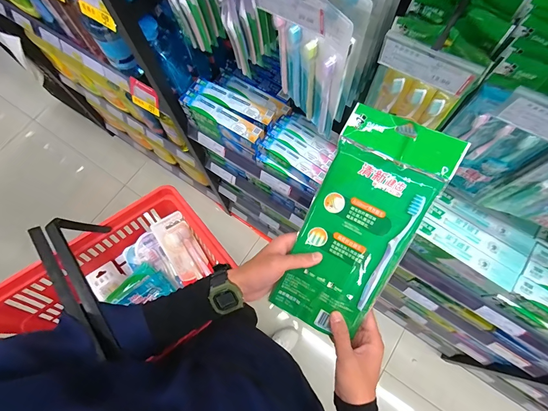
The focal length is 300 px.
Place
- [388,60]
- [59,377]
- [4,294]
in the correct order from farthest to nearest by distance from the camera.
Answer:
[4,294], [388,60], [59,377]

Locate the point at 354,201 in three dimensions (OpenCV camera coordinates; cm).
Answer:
(10.0, -0.5, 37.5)

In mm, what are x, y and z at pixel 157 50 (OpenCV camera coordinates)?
(-261, -347, 679)

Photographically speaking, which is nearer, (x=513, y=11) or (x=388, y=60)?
(x=388, y=60)

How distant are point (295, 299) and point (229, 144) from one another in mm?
505

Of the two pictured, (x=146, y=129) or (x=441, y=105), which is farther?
(x=146, y=129)

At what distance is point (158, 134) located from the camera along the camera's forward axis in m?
1.168

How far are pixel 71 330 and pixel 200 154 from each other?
0.758m

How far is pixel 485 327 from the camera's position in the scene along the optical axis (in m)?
0.789

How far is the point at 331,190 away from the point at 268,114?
416 mm

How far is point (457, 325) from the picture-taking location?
0.888 metres

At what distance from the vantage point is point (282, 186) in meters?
0.796

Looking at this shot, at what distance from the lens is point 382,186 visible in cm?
36.1

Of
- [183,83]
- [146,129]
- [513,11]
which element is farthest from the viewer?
[146,129]

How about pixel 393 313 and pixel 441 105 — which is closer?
pixel 441 105

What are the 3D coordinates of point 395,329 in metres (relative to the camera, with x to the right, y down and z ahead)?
(0.539, 0.553, 1.347)

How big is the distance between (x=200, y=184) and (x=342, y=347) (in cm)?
120.0

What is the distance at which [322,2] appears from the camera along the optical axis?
341 mm

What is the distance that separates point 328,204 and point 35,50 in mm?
1485

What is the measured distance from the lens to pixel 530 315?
0.611m

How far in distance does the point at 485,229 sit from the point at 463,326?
0.405 m

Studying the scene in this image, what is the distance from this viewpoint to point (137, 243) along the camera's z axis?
62.8 centimetres

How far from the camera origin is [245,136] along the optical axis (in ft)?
2.362
